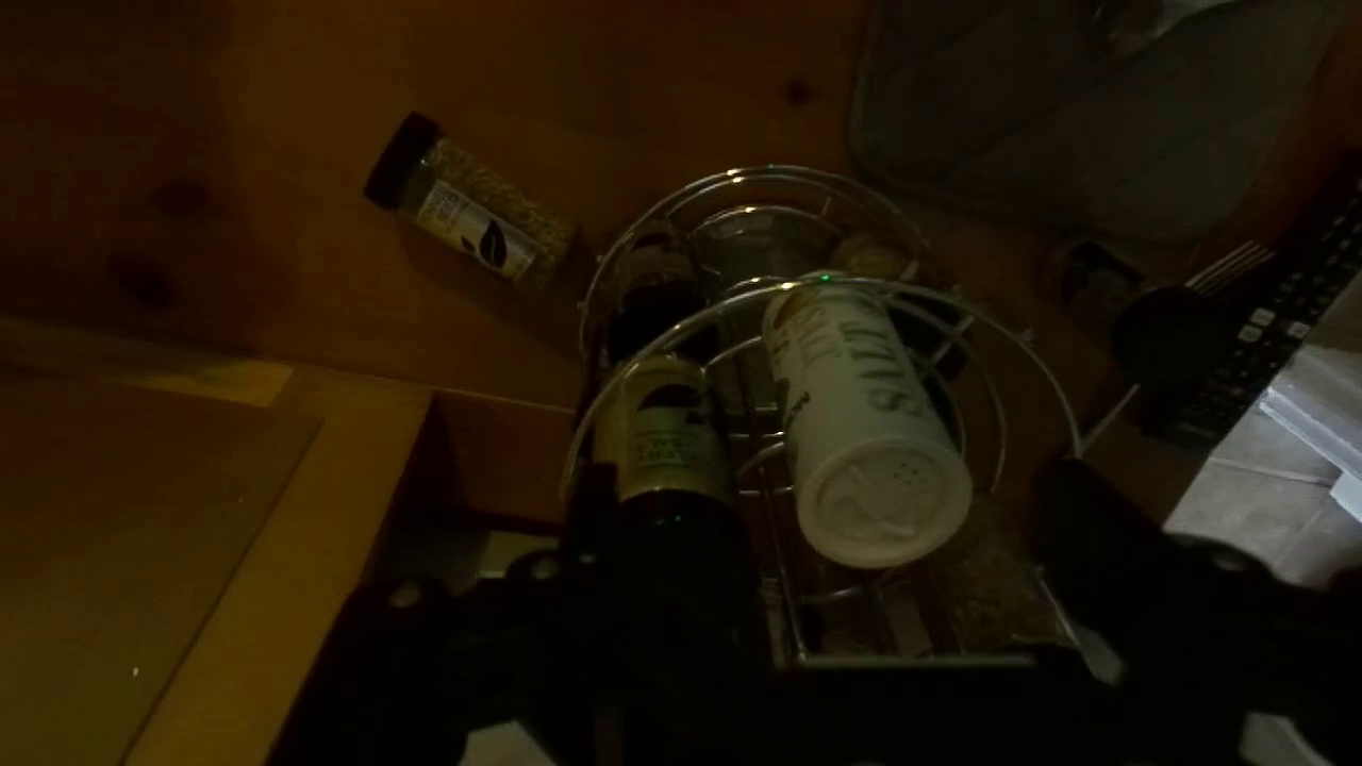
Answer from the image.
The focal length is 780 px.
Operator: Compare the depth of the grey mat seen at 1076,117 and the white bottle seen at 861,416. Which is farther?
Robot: The grey mat.
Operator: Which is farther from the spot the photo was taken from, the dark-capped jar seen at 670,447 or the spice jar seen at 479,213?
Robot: The spice jar.
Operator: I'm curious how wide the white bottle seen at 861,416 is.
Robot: 3.8 cm.
